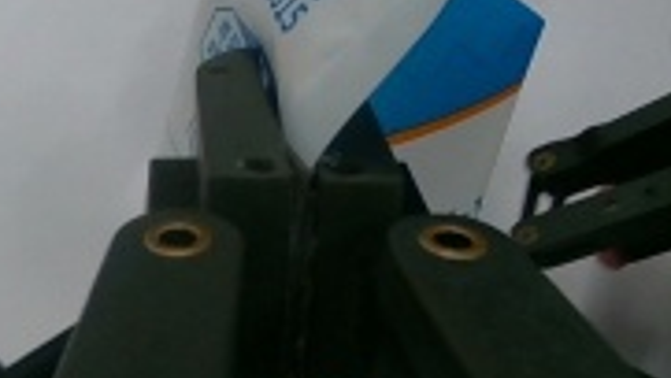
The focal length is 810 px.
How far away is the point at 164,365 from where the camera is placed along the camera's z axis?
62mm

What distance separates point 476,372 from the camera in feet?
0.211

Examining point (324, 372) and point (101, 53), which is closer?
point (324, 372)

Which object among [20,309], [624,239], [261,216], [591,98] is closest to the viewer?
[261,216]

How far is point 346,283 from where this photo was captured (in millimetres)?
90

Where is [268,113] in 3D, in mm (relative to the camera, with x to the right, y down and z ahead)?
(-9, -10, 100)

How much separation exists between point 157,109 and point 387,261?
0.268m

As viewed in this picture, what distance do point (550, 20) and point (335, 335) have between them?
352mm

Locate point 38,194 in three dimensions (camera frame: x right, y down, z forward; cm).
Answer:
(-11.3, 0.2, 29.5)

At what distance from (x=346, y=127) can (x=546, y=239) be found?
0.154 meters

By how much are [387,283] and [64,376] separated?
33 mm

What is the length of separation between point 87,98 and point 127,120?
0.071 feet

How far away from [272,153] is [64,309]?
0.671ft

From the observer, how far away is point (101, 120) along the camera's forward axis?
32.3 cm

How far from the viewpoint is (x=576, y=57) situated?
0.399 meters

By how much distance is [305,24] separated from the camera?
0.105 metres

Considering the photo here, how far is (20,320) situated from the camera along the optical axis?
26.4 centimetres

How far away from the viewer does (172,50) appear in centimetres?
35.5

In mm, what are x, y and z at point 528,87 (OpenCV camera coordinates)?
(86, -47, 384)

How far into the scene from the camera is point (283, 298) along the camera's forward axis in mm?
89

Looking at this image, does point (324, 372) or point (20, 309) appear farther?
point (20, 309)

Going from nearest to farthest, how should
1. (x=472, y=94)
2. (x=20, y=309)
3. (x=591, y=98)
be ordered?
(x=472, y=94), (x=20, y=309), (x=591, y=98)
